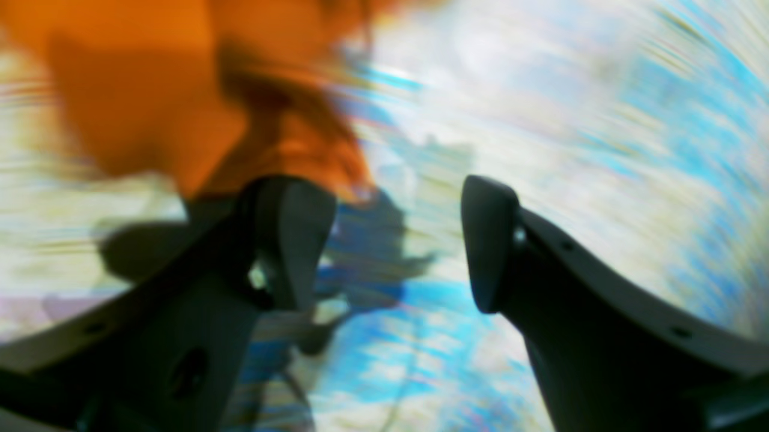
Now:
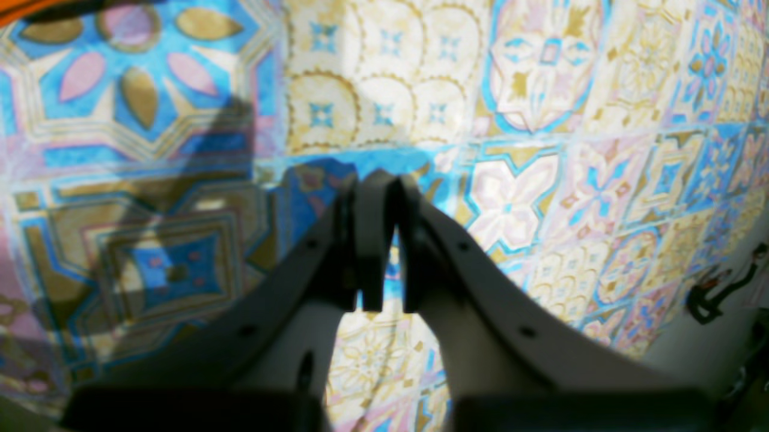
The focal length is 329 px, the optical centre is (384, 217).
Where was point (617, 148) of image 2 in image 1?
hidden
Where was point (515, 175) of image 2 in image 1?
hidden
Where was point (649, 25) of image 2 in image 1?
[656, 203]
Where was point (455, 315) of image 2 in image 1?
on the gripper
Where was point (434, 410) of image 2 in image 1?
out of view
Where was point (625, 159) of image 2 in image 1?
hidden
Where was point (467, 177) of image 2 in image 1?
hidden
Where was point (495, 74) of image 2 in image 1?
hidden
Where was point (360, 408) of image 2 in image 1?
out of view
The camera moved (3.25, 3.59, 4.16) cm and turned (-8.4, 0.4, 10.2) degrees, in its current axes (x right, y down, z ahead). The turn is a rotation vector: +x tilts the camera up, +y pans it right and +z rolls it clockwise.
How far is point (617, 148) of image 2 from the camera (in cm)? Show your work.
In image 1: hidden, so can't triangulate
Estimated depth ≈ 23.3 cm
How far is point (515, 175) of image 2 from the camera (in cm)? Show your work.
In image 1: hidden, so can't triangulate
Estimated depth ≈ 19.9 cm
